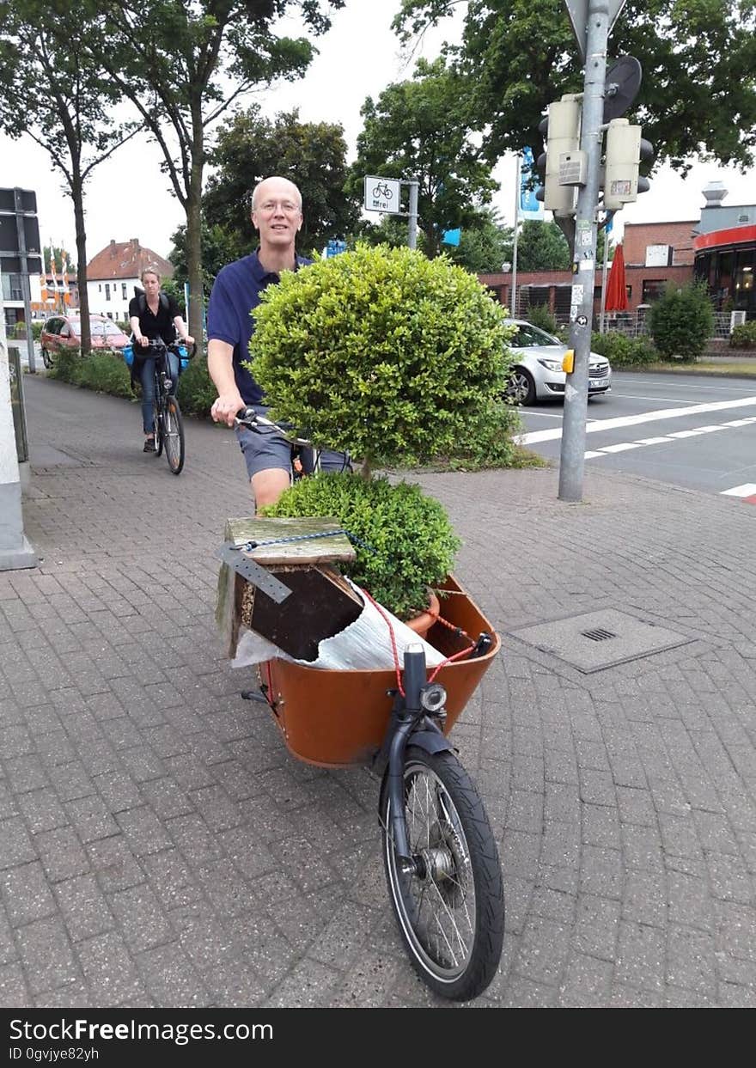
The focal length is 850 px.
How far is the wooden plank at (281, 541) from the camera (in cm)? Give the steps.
Edges: (223, 545), (353, 545)
Physical size ≈ 35.5 cm
Size in pixels = 353 − 223 = 130 px
Distance from the camera = focal length × physical size / size in pixels = 850 × 35.5 / 130 = 232.1 cm
